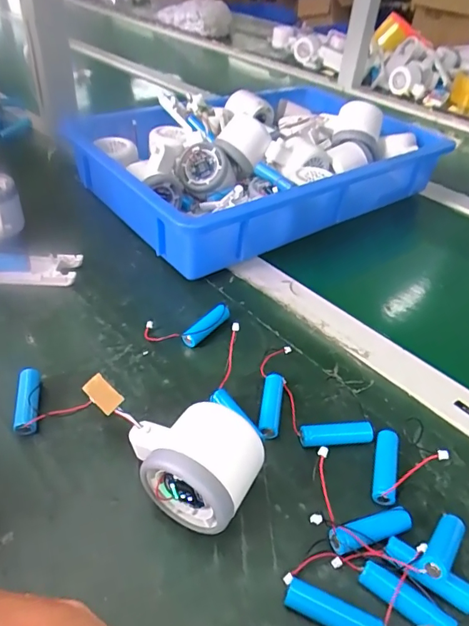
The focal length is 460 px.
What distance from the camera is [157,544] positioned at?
0.267 m

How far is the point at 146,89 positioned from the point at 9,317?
0.929 m

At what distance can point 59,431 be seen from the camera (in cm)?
32.0

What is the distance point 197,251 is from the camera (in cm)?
41.5

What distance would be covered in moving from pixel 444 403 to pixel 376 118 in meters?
0.398

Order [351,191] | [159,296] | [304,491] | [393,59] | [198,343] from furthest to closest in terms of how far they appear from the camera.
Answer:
[393,59], [351,191], [159,296], [198,343], [304,491]

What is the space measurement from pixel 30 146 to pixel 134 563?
1.997 ft

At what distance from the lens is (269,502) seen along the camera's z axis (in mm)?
291

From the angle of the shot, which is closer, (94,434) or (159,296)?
(94,434)

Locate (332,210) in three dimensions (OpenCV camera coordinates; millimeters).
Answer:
(108, -113, 506)

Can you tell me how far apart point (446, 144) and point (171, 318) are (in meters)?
0.419

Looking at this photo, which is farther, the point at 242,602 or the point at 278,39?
the point at 278,39

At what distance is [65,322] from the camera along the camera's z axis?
0.399 metres

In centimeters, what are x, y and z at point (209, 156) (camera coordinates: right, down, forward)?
(-2.8, -17.4, 50.9)

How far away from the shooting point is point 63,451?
1.016ft

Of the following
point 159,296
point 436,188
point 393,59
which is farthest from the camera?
point 393,59

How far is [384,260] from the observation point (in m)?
0.649

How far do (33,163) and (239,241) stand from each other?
367 mm

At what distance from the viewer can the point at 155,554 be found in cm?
26.4

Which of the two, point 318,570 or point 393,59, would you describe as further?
point 393,59

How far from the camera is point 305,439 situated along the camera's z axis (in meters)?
0.318

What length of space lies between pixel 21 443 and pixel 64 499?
5.4cm

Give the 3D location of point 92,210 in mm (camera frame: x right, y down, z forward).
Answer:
(-171, -123, 548)
